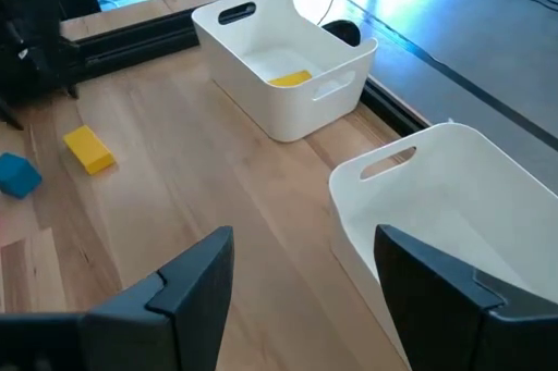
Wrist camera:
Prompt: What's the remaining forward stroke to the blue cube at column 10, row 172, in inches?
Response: 8.8 in

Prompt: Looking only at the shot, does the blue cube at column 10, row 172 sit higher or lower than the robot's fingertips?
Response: higher

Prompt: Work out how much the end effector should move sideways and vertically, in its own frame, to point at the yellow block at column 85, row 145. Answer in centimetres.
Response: 21.6 cm left, 4.3 cm down

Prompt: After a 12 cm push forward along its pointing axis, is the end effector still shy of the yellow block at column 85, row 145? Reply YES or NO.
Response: YES

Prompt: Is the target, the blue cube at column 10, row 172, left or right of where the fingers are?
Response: left

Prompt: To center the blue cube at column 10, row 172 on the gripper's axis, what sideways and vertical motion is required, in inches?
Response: 10.5 in left, 2.3 in down

